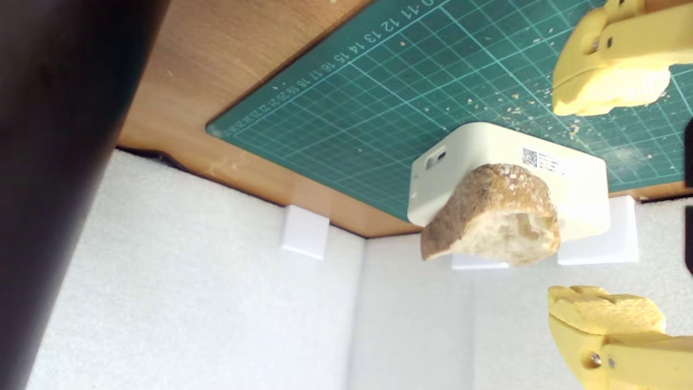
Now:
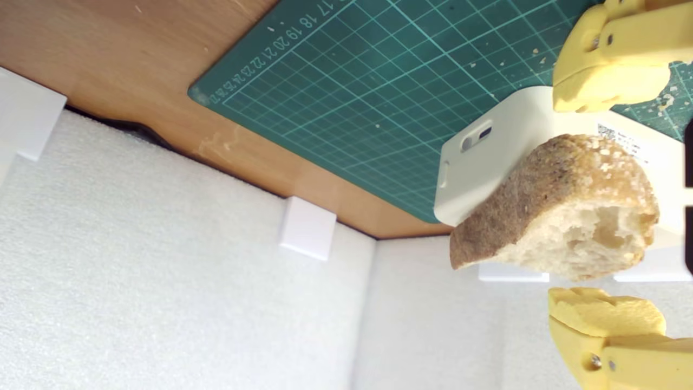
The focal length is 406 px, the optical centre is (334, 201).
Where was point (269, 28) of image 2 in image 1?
[274, 87]
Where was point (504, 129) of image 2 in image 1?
[453, 153]
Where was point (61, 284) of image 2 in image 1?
[102, 289]
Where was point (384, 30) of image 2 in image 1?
[360, 88]
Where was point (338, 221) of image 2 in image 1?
[331, 224]
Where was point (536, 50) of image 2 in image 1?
[470, 100]
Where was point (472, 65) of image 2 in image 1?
[426, 109]
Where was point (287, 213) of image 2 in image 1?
[287, 219]
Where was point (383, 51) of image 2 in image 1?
[360, 101]
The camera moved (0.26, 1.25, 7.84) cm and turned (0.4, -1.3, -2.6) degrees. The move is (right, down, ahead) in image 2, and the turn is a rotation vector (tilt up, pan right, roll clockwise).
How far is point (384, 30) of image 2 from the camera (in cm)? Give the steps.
In image 1: (360, 88)
Lens distortion: small
Without the rotation = (360, 88) rotated by (-0.4, 1.3, 2.6) degrees = (374, 92)
Disparity in y = 92 − 30 = 62 px
Pixels from centre = 92 − 201 = -109 px
Depth = (focal length × move down − pixels from centre × move ahead) ÷ disparity = (406 × 1.25 − (-109) × 7.84) ÷ 62 = (507.5 − (-854.56)) ÷ 62 = 1362.06 ÷ 62 = 22.0 cm
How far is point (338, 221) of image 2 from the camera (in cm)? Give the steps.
In image 1: (331, 224)
Lens distortion: small
Without the rotation = (331, 224) rotated by (-0.4, 1.3, 2.6) degrees = (339, 227)
Disparity in y = 227 − 221 = 6 px, too small to triangulate
Depth by eye ≈ 57.7 cm
